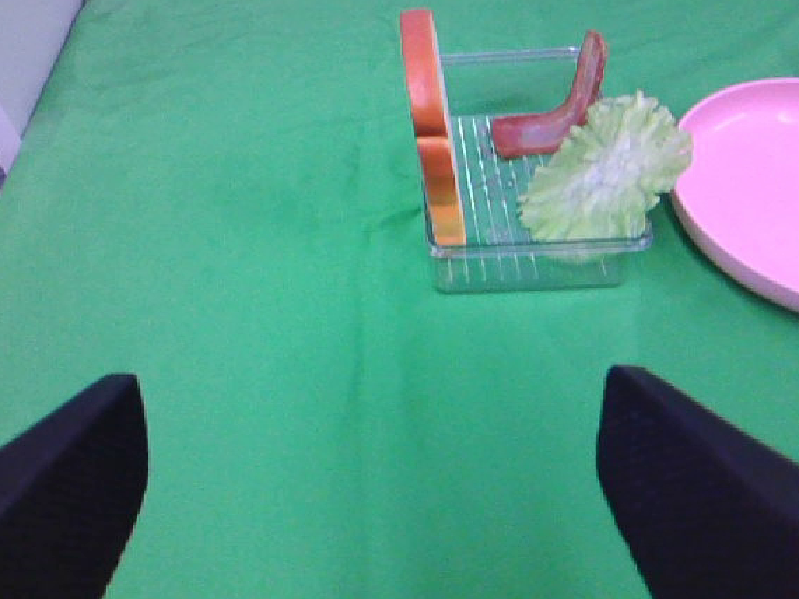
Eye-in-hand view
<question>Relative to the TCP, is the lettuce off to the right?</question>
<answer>yes</answer>
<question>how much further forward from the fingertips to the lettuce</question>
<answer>328 mm or so.</answer>
